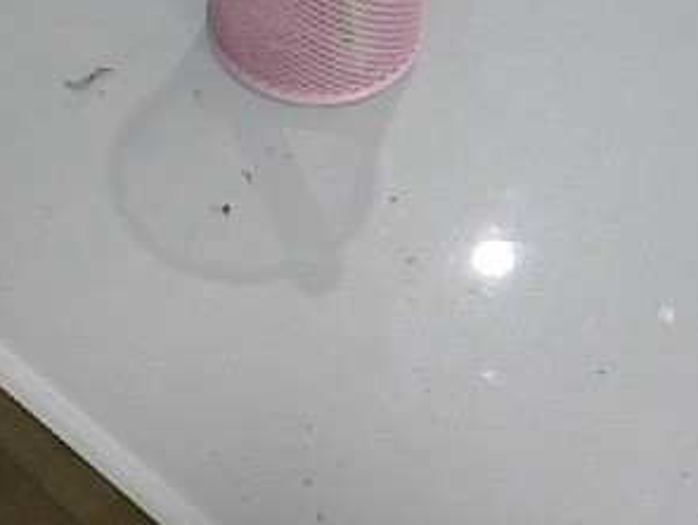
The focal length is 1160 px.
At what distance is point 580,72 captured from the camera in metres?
0.441

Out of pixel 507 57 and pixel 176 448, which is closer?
pixel 176 448

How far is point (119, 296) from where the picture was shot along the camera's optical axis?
380mm

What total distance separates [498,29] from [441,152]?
0.210 ft

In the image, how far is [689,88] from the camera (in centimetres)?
43.9

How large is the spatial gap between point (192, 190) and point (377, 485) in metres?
0.124

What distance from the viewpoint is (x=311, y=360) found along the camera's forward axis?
0.371 metres

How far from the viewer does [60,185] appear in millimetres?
402

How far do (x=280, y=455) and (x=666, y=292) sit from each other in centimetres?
14.2

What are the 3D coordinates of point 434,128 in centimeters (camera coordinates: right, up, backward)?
(3.1, 4.8, -42.3)

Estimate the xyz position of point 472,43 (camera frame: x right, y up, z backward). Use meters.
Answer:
(0.046, 0.082, -0.445)

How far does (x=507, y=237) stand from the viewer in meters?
0.400

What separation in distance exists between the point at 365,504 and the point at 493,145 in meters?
0.144

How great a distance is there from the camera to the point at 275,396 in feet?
1.192

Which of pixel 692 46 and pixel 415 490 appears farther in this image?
pixel 692 46

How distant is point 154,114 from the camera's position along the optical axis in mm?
420

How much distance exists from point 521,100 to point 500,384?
0.117m

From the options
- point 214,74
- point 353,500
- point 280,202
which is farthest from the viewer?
point 214,74

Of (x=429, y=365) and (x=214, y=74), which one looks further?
(x=214, y=74)

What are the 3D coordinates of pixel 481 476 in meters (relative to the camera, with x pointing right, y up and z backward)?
(0.040, -0.065, -0.352)

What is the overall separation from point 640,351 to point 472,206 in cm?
7.6

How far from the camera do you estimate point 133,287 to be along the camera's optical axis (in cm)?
38.2

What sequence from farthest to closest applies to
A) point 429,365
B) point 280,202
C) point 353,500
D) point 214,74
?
1. point 214,74
2. point 280,202
3. point 429,365
4. point 353,500
